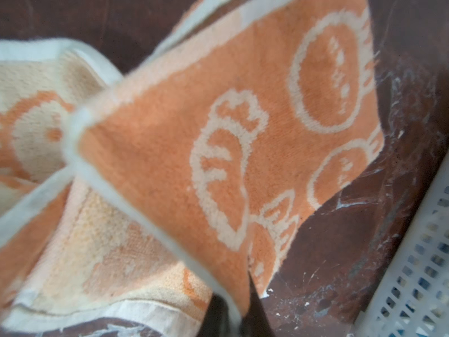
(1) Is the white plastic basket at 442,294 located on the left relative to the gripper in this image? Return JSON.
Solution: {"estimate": false}
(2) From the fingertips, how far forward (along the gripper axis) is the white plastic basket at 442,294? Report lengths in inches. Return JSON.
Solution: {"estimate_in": 1.0}
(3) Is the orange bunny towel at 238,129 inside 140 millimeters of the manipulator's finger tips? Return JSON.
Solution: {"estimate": true}
